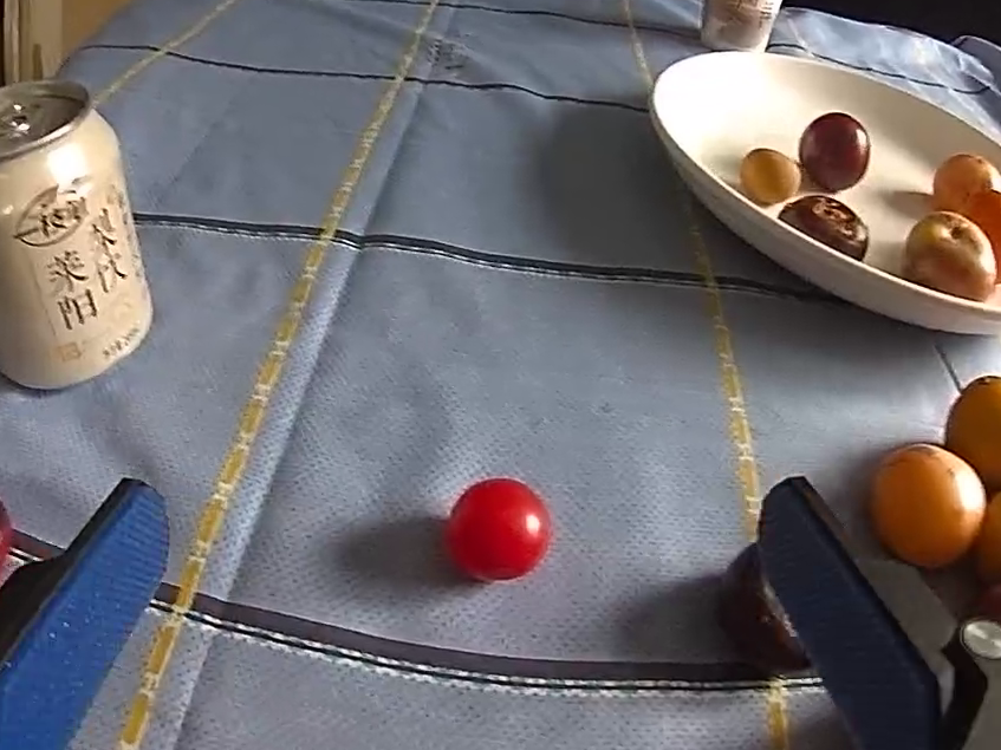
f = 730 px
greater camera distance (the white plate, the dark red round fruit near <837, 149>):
white plate
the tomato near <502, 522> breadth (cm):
2.7
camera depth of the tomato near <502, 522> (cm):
17.5
